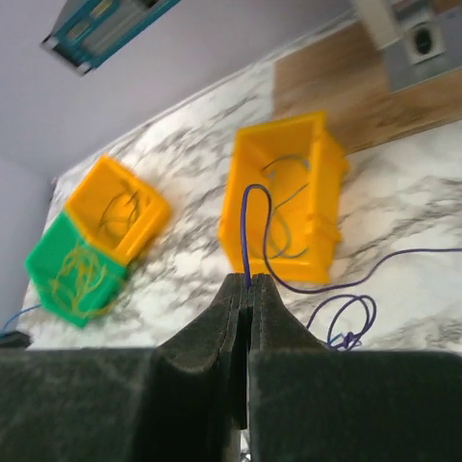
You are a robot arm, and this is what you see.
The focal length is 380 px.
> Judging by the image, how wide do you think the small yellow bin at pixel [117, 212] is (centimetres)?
About 12.3 centimetres
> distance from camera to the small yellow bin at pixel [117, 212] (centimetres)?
About 69.0 centimetres
